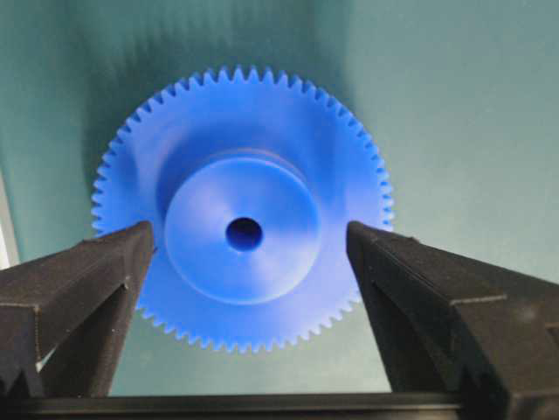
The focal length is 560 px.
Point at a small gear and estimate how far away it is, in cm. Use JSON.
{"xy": [249, 170], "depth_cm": 18.0}
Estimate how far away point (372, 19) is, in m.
0.187
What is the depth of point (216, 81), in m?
0.184
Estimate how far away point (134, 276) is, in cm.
14.9
